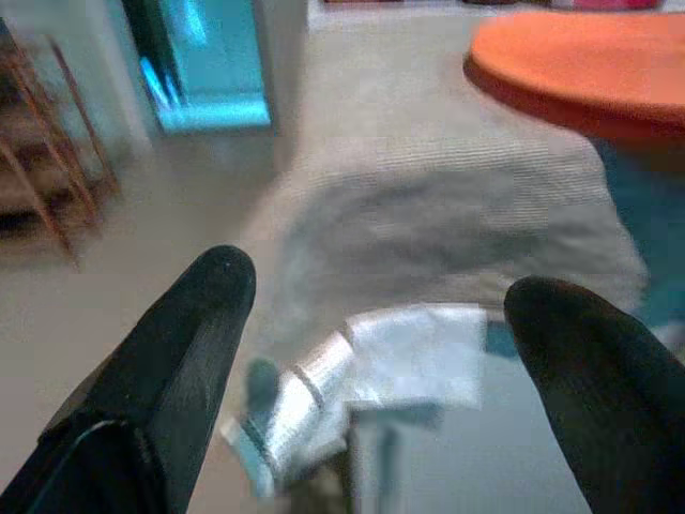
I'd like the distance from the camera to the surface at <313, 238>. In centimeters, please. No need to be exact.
17 cm
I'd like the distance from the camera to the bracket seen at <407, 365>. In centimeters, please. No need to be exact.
21 cm
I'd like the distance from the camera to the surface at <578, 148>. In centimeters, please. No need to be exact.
17 cm
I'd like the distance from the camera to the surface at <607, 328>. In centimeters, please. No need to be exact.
7 cm
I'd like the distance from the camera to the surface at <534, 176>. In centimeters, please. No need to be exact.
17 cm
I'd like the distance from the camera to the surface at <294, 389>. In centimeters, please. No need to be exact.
18 cm
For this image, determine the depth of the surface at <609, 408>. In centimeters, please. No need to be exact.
7 cm
